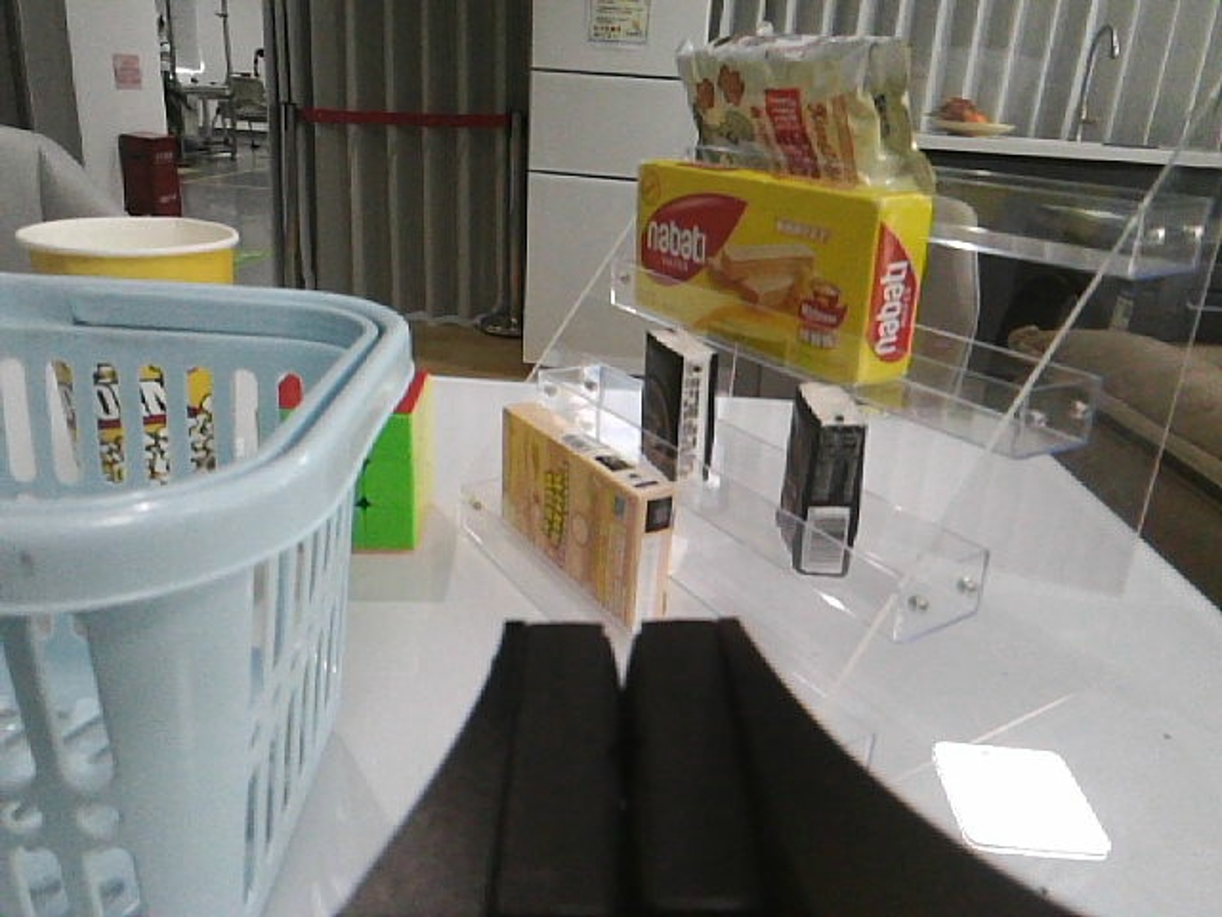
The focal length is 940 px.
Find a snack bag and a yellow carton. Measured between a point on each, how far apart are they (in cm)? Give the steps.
Snack bag: pixel (812, 106), depth ≈ 50.2 cm
Yellow carton: pixel (795, 268), depth ≈ 48.6 cm
Offset across the image ≈ 8.9 cm
Depth offset = 50.2 - 48.6 = 1.6 cm
Straight-line distance = √(offset across the image² + depth offset²) = √(8.9² + 1.6²) = 9.0 cm
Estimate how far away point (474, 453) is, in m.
0.748
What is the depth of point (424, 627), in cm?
51.5
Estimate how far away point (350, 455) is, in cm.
27.1
